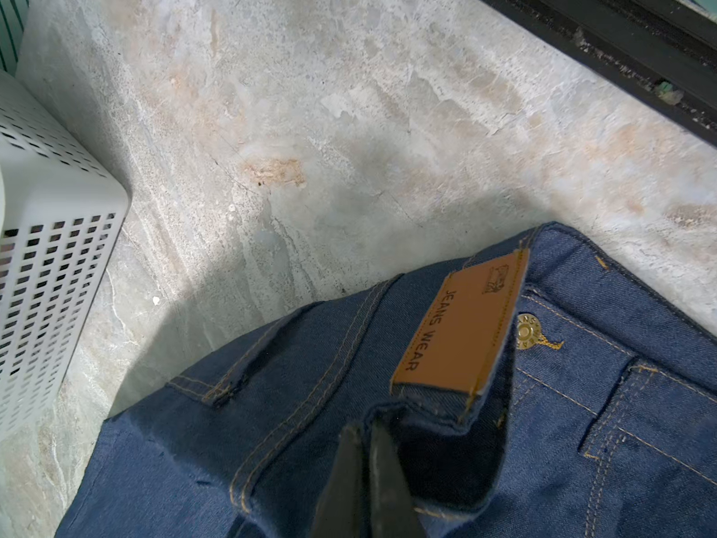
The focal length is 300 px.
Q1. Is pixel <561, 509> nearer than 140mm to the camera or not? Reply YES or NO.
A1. NO.

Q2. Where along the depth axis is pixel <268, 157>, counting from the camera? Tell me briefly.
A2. That's 225mm.

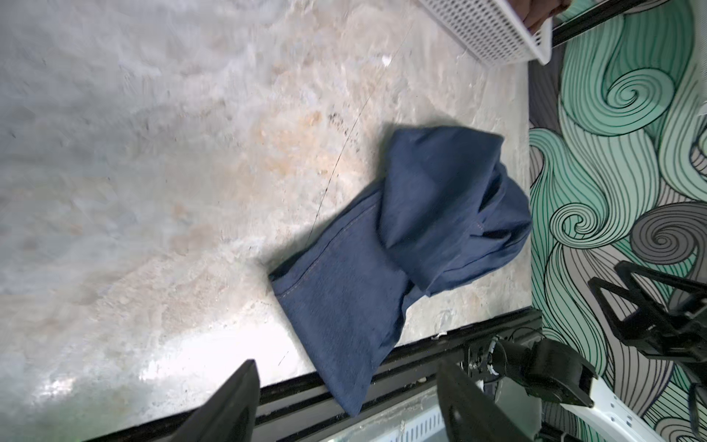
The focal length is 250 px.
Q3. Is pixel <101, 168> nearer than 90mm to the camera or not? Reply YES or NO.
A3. NO.

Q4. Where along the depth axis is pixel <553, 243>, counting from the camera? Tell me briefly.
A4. That's 699mm.

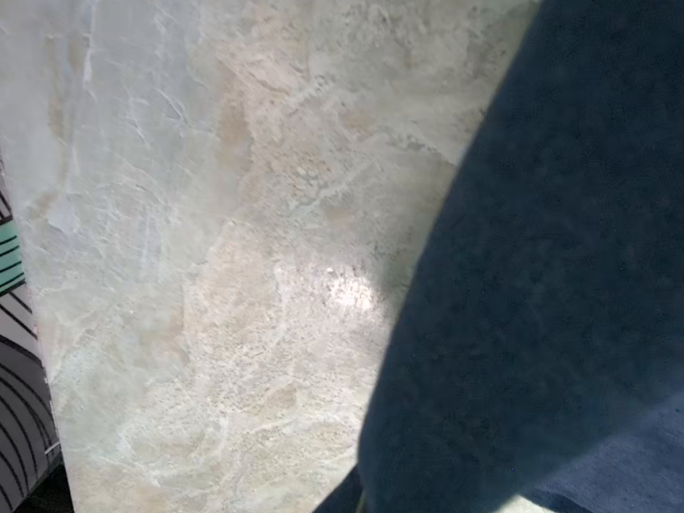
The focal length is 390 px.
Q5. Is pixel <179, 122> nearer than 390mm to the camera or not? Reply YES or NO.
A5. YES.

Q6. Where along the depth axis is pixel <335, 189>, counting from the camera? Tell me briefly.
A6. That's 155mm.

